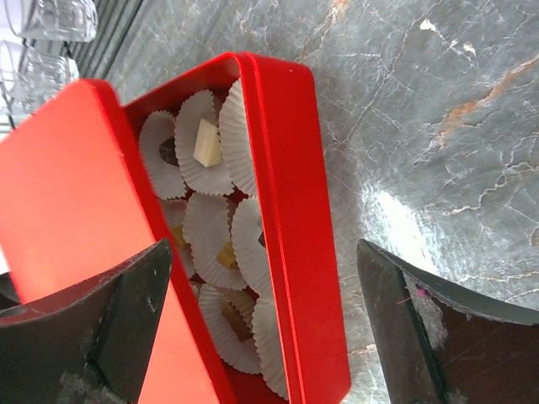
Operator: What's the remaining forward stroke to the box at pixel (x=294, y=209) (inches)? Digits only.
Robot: 1.7
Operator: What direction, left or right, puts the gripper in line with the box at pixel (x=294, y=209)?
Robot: right
